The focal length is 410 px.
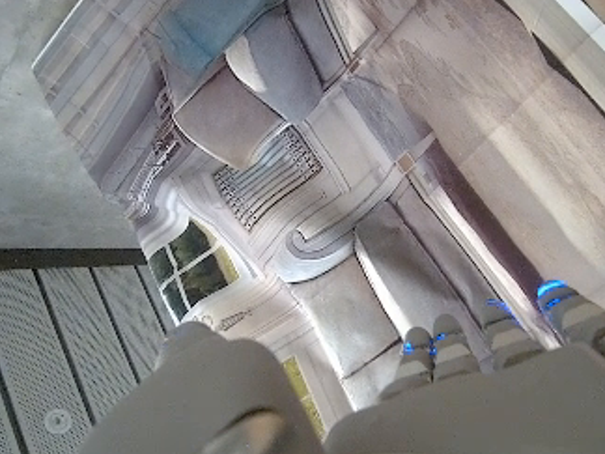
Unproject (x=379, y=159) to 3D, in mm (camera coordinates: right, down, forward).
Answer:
(132, -101, 693)

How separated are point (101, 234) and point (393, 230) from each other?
1.455 metres

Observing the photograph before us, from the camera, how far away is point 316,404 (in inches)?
28.94

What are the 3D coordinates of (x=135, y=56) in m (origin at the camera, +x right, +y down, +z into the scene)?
(-0.380, -0.356, 1.045)

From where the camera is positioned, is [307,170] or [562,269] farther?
[307,170]

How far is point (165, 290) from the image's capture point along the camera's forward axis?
3.063 ft

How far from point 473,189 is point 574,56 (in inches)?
7.38

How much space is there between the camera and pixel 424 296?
2.091 ft

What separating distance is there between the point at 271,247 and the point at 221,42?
1.244 ft

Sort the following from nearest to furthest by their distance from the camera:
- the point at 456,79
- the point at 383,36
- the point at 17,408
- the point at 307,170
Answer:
the point at 456,79 < the point at 383,36 < the point at 307,170 < the point at 17,408

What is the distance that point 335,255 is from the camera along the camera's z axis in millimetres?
707

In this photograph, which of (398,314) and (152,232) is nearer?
(398,314)

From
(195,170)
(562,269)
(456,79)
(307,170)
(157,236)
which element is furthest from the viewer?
(157,236)

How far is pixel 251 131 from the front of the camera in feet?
2.686

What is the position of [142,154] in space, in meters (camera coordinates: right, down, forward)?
(-0.341, -0.140, 0.958)

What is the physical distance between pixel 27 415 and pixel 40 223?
1.976 feet

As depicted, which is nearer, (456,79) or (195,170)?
(456,79)

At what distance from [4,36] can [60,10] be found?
0.132 meters

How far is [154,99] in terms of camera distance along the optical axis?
0.978 metres

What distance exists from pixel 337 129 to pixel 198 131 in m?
0.291

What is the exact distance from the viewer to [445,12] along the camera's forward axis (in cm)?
61.4

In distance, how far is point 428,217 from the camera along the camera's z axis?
640 mm

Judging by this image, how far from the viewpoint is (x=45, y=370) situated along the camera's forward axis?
138.2 cm
